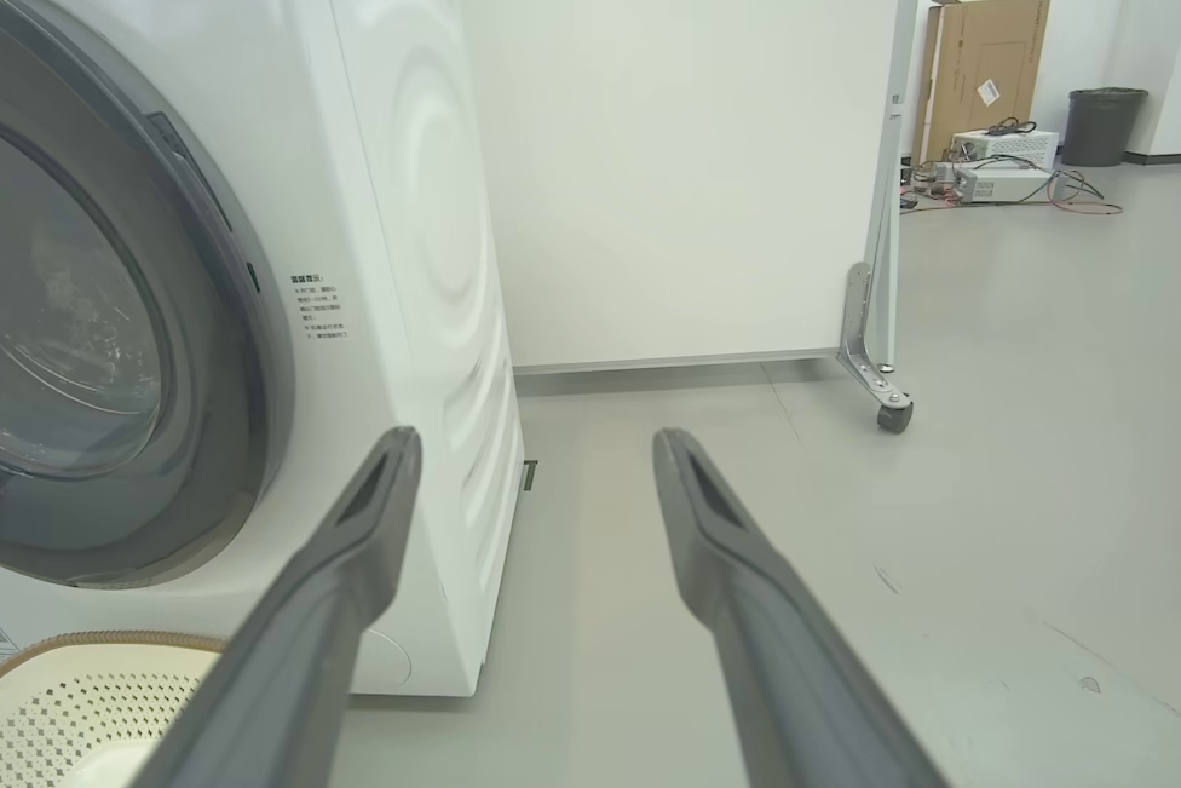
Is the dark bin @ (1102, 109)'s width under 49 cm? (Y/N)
Y

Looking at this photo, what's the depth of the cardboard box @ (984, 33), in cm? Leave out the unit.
212.4

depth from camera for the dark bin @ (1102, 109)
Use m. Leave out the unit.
2.064

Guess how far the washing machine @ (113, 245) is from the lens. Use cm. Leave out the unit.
37.6

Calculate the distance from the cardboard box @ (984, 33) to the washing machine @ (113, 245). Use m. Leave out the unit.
3.018

